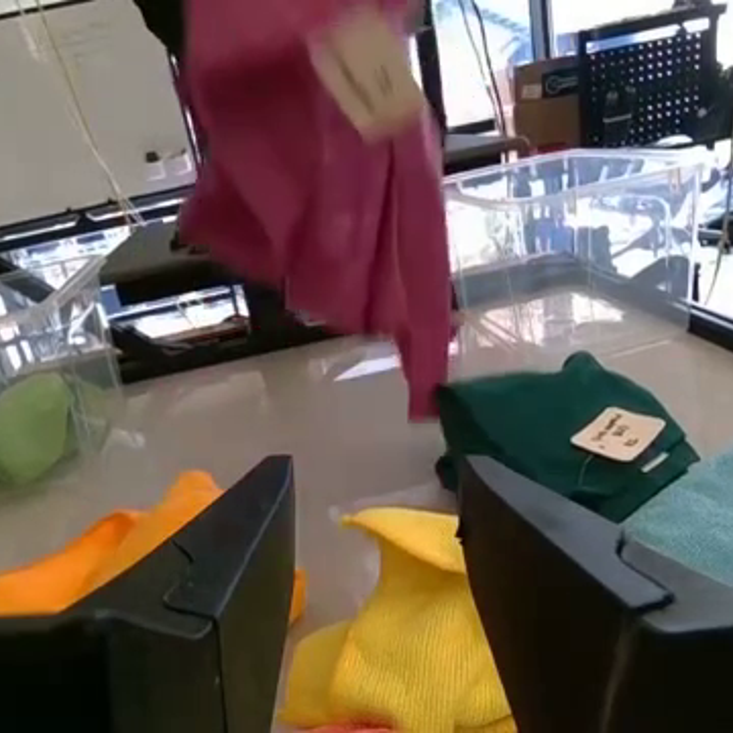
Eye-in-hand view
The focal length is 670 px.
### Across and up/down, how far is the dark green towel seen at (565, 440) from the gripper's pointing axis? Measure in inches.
4.9 inches to the right, then 4.4 inches down

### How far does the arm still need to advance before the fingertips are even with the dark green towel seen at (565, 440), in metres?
about 0.238 metres

